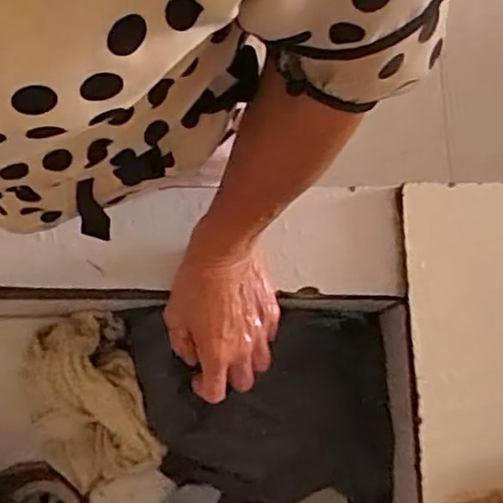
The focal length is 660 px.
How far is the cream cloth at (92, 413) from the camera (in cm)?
61.2
